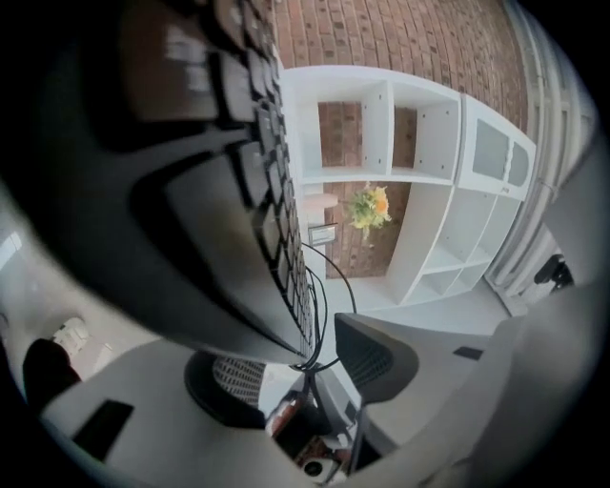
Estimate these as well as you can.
Q: Looking at this photo, what's the depth of point <420, 148>? Use centimeters.
A: 40.4
Q: Say the depth of point <368, 121>. Use centimeters.
A: 35.7
Q: Could you estimate how far point <342, 116> is from the camera? Use centimeters.
A: 46.7
Q: What distance is point <356, 129> from the camera at? Use centimeters.
A: 49.1
Q: Say whether point <337, 276> is located less than 200 cm from the camera that shot this. Write 1 for yes and 0 for no.
A: 1
Q: Compute the depth of point <367, 152> in camera coordinates. Use centimeters.
A: 42.5
